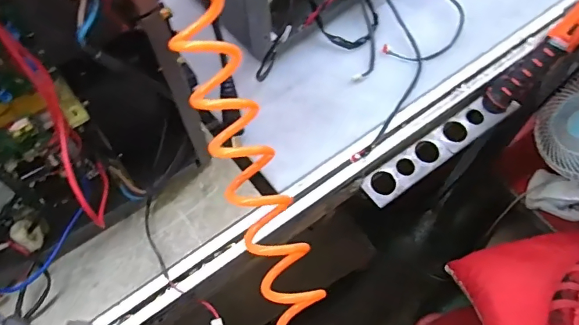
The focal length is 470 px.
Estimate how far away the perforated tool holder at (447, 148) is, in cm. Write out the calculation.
Opposite edges: (376, 205), (517, 102)
True size: about 27.5 cm
Size in pixels = sqrt((517 - 376)^2 + (205 - 102)^2) = 175 px
Depth = focal length * true size / size in pixels = 470 * 27.5 / 175 = 73.9 cm
